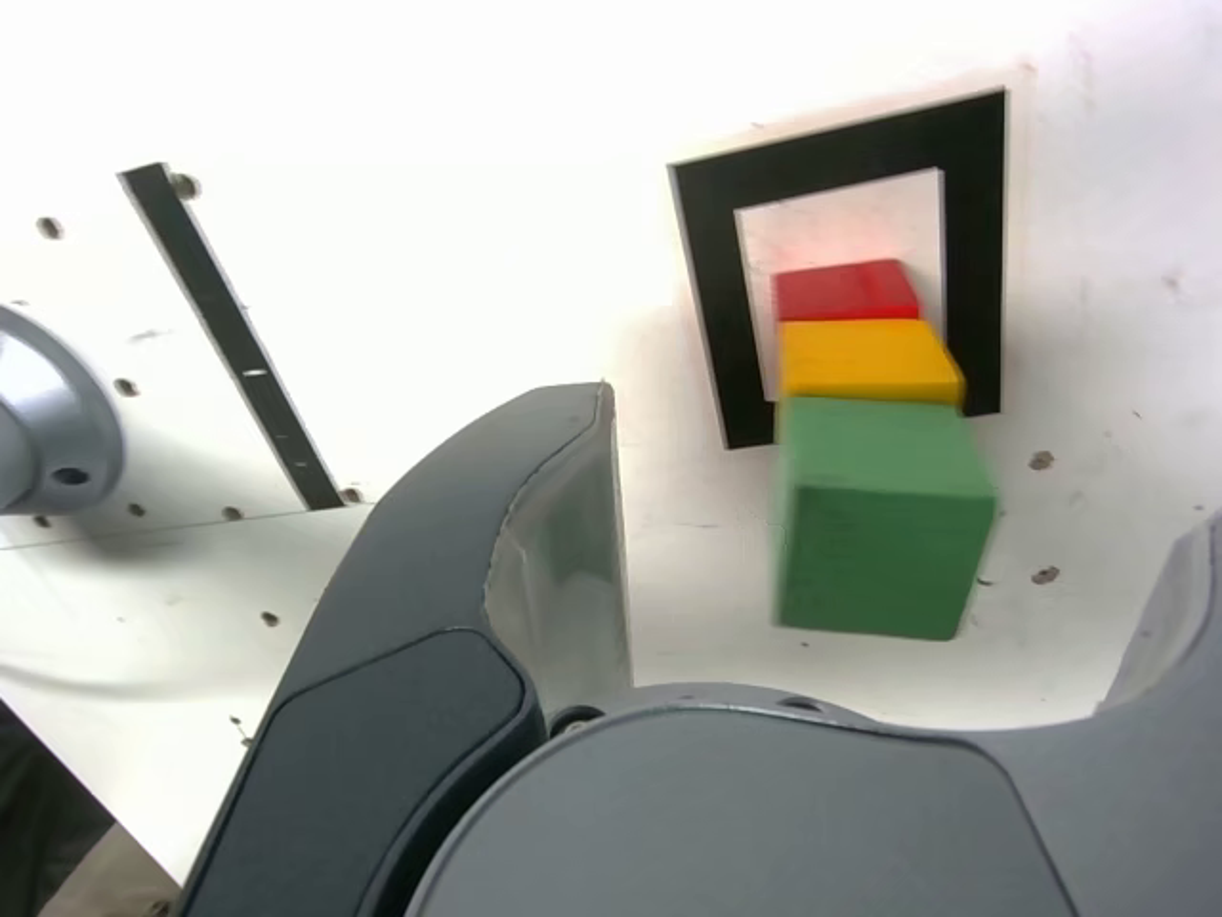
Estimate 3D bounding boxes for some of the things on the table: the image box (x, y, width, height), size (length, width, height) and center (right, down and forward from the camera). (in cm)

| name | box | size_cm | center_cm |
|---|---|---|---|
| red cube | [771, 260, 149, 61] | [3.9, 0.7, 3.8] | [7.0, -5.2, 22.7] |

